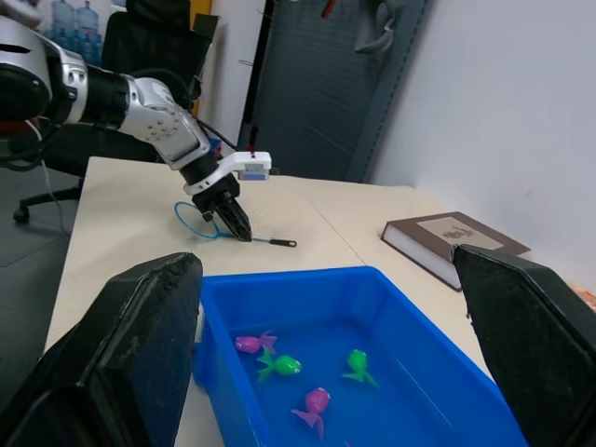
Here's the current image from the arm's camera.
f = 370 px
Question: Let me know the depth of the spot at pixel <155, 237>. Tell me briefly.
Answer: Depth: 48.2 cm.

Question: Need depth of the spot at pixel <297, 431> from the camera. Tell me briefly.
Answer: Roughly 26.9 cm from the viewpoint.

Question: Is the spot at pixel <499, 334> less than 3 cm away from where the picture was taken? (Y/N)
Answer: N

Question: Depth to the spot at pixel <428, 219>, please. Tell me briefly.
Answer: About 71.1 cm from the camera.

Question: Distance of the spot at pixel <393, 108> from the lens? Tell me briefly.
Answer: Looks like 105.6 cm.

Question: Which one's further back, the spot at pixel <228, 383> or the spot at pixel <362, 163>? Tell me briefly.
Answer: The spot at pixel <362, 163> is the farther one.

